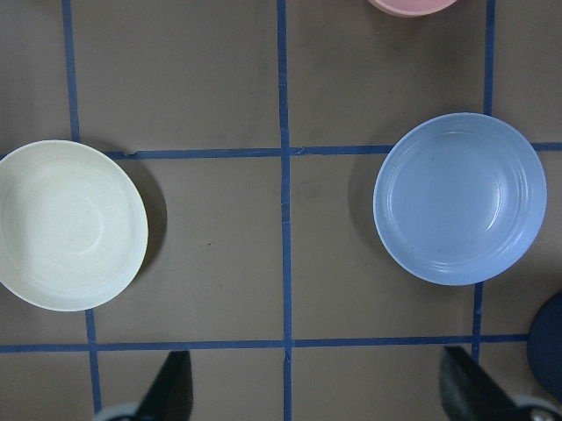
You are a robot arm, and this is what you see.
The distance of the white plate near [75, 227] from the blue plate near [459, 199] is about 46.3 cm.
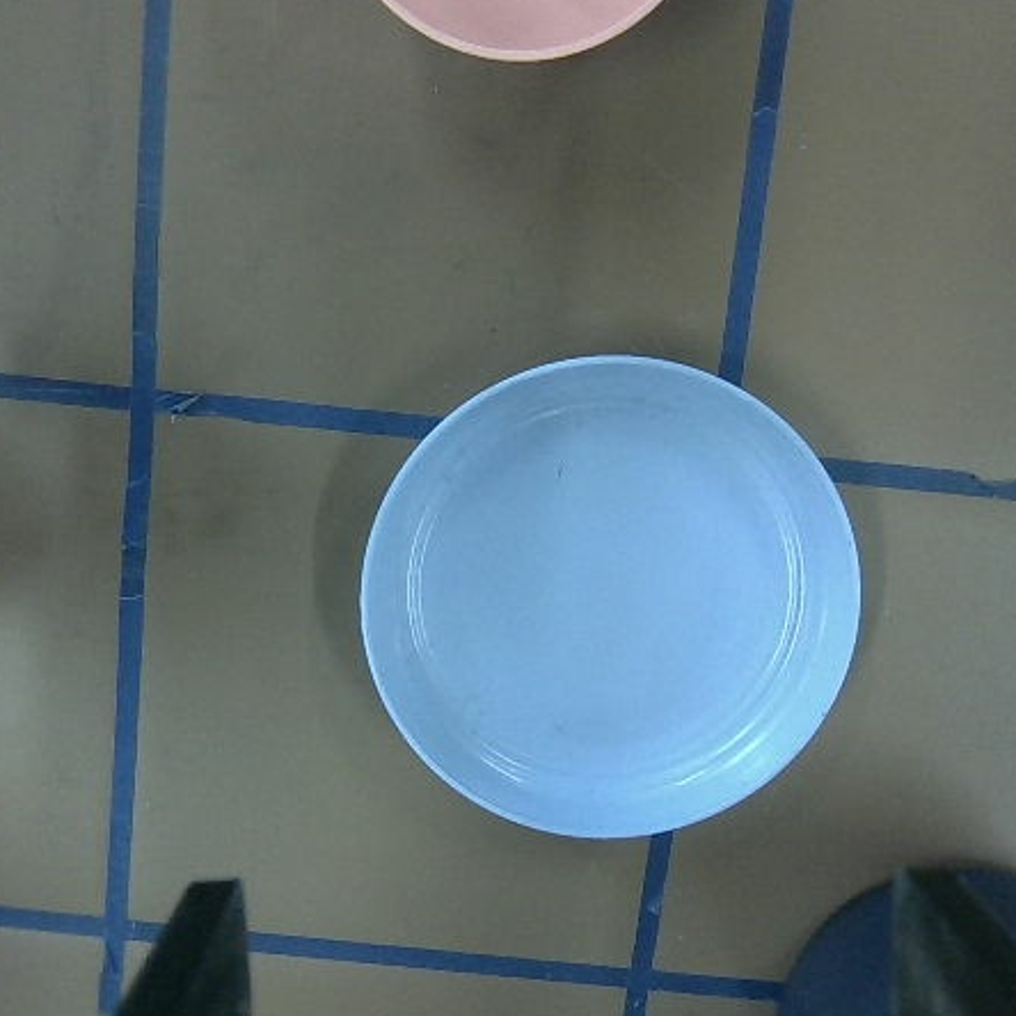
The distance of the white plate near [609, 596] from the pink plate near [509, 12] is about 23.2 cm.
